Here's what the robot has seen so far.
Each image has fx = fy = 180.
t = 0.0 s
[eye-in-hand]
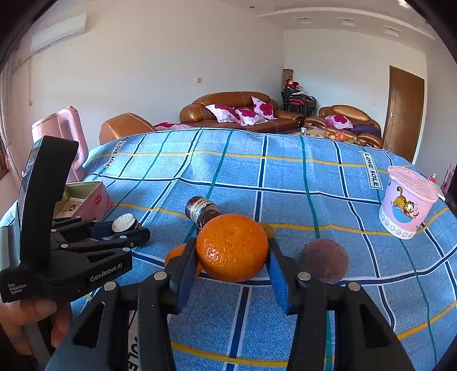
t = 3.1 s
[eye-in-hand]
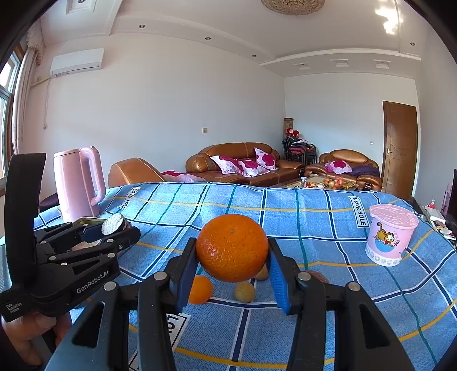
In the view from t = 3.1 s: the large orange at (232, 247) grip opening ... 4.5 cm.
